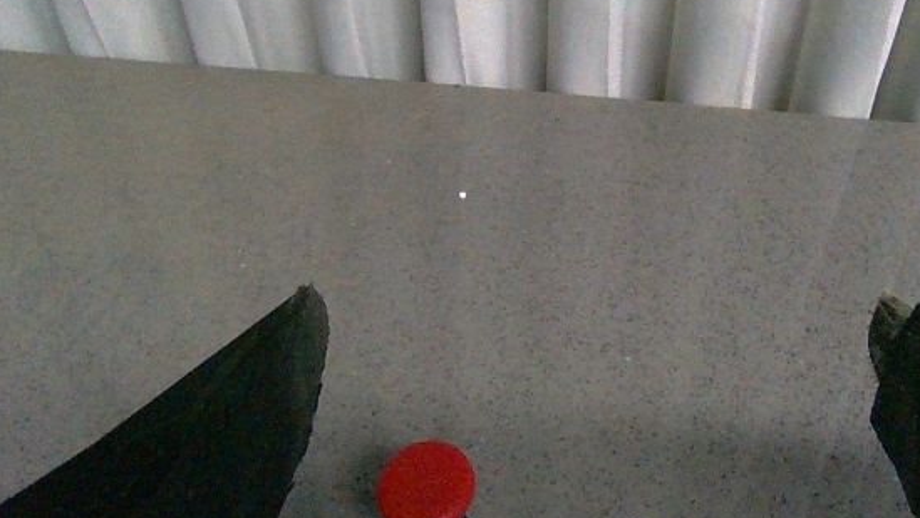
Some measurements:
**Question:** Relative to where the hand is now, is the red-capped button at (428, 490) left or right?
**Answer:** Left.

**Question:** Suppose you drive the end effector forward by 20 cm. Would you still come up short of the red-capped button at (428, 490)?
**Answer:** No.

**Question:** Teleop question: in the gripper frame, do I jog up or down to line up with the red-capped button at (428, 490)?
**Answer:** Down.

